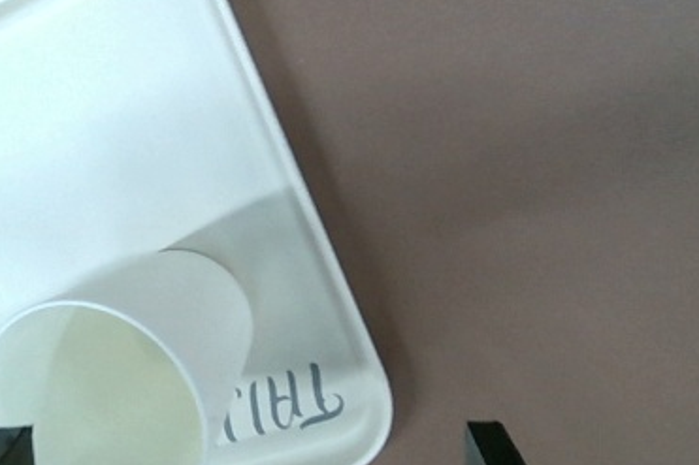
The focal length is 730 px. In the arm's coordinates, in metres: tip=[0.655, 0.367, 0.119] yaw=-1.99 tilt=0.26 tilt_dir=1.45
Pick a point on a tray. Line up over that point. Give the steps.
Tray: pixel (32, 149)
Where the gripper would land: (341, 273)
Error right in the image ≈ -0.126 m
Error up in the image ≈ 0.044 m
Image right, in the arm's axes = (cos(yaw), sin(yaw)) = (cos(-1.99), sin(-1.99)) = (-0.407, -0.913)
Image up, in the arm's axes = (-sin(yaw), cos(yaw)) = (0.913, -0.407)
Move = error right · image right + error up · image up = -0.126 · (-0.407, -0.913) + 0.044 · (0.913, -0.407) = (0.091, 0.097) m
New position = tip + move = (0.655, 0.367) + (0.091, 0.097) = (0.746, 0.464) m
Distance to move = √(0.091² + 0.097²) = 0.133 m
Already lined up (within 0.02 m)? 0.133 ≥ 0.02, so no
